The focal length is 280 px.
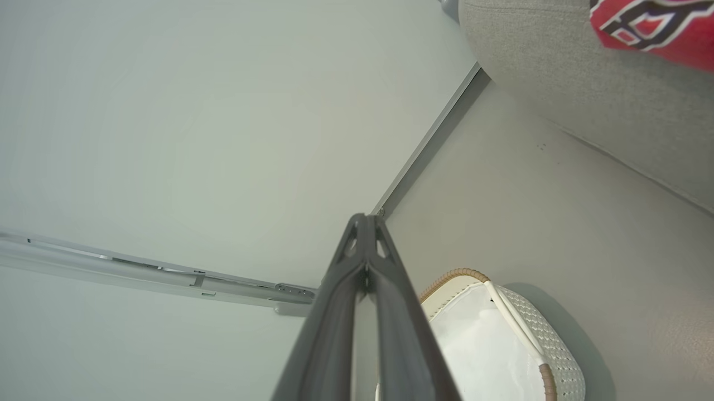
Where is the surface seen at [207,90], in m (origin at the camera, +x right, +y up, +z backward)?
(-0.316, 0.233, -0.578)

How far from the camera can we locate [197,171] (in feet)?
2.227

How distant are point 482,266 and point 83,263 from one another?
0.969m

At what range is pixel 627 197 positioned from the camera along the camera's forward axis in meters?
0.384

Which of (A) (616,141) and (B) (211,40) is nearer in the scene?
(A) (616,141)

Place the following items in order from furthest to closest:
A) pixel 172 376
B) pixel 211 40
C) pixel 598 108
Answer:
pixel 172 376 > pixel 211 40 > pixel 598 108

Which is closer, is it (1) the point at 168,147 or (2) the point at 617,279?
(2) the point at 617,279

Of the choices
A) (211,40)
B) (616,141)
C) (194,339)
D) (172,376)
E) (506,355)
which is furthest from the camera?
(194,339)

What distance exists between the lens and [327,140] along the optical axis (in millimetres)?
698

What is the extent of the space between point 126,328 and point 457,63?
0.995 m

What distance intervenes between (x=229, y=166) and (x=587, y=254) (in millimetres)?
746

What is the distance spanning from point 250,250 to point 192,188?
268 millimetres

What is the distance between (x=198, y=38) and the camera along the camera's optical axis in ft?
1.711

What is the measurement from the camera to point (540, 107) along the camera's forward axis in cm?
34.8

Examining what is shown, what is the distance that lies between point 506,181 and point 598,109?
36.7 centimetres

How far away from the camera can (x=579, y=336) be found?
38.1cm

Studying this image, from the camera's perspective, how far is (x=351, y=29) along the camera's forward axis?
1.854ft

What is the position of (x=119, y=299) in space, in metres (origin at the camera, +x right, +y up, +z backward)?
(-0.584, -0.249, -0.658)

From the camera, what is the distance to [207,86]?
0.573 metres

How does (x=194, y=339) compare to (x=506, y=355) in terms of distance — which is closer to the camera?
(x=506, y=355)

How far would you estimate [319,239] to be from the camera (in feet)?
2.922

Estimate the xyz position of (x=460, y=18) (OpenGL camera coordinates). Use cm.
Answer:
(14.3, 24.8, -36.7)

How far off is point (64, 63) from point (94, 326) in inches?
21.92
